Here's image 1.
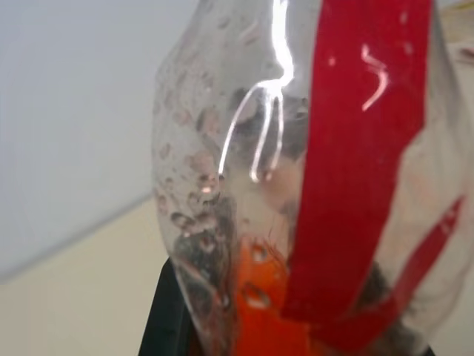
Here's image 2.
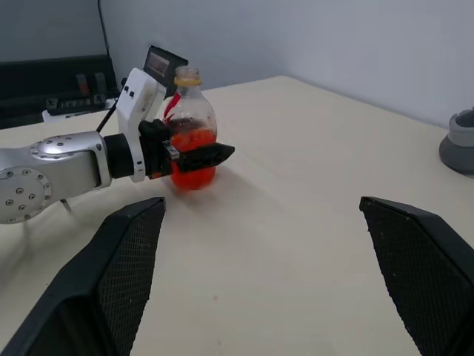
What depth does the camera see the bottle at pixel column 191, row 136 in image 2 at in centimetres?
33.5 centimeters
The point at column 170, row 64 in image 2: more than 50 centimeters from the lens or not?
yes
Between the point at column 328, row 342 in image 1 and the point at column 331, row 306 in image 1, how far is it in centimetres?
0.8 centimeters
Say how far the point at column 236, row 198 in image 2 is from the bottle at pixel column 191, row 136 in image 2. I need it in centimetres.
10.0 centimeters
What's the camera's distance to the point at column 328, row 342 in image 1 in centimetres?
6.3 centimeters
